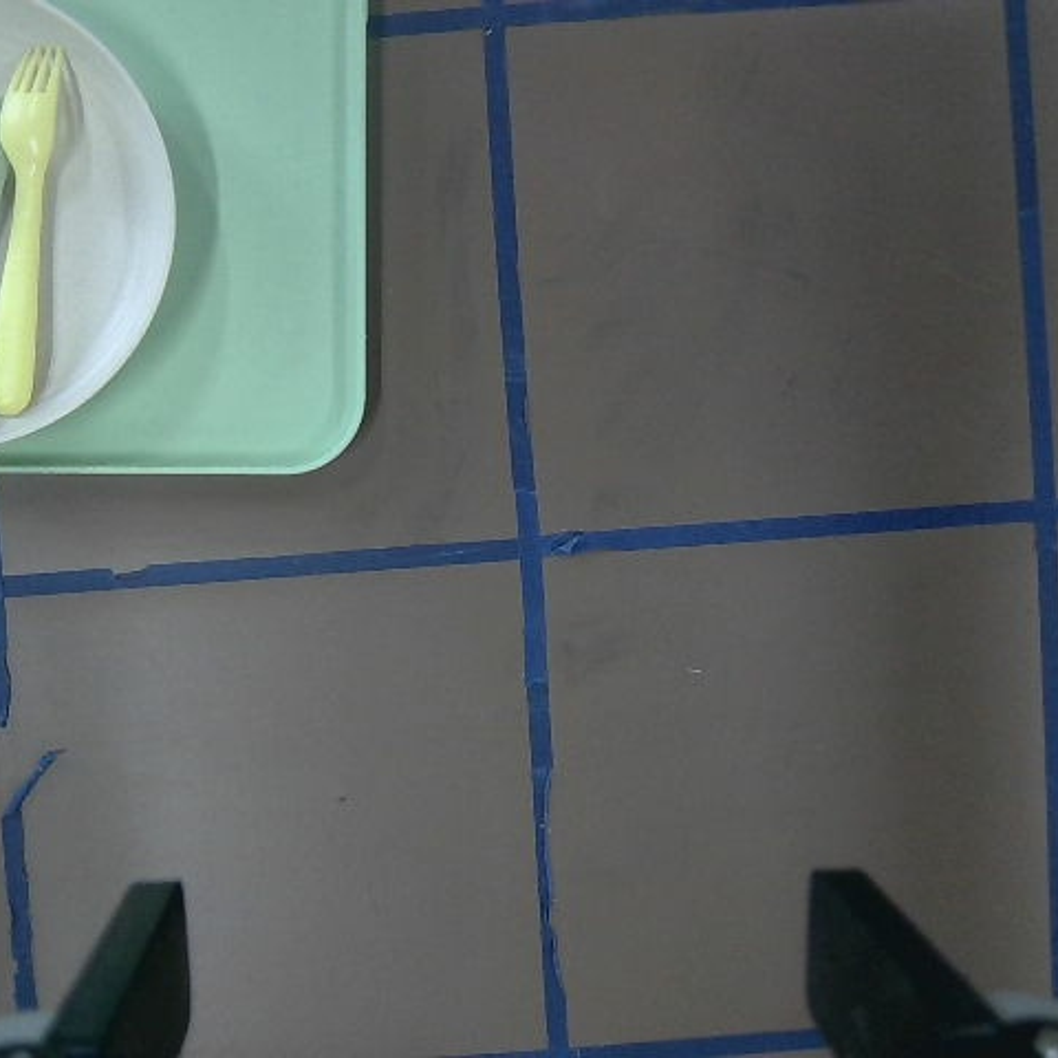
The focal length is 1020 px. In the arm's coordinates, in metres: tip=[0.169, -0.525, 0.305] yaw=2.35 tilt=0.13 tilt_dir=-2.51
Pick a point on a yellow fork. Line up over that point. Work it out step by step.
Yellow fork: pixel (36, 89)
Spot straight below the gripper: (435, 675)
Offset right in the image ≈ -0.166 m
Offset up in the image ≈ 0.258 m
Image right, in the arm's axes = (cos(yaw), sin(yaw)) = (cos(2.35), sin(2.35)) = (-0.703, 0.711)
Image up, in the arm's axes = (-sin(yaw), cos(yaw)) = (-0.711, -0.703)
Move = offset right · image right + offset up · image up = -0.166 · (-0.703, 0.711) + 0.258 · (-0.711, -0.703) = (-0.067, -0.299) m
Target = tip + move = (0.169, -0.525) + (-0.067, -0.299) = (0.102, -0.824) m
Length of the move = √((-0.067)² + (-0.299)²) = 0.306 m
Already lined up (within 0.02 m)? 0.306 ≥ 0.02, so no
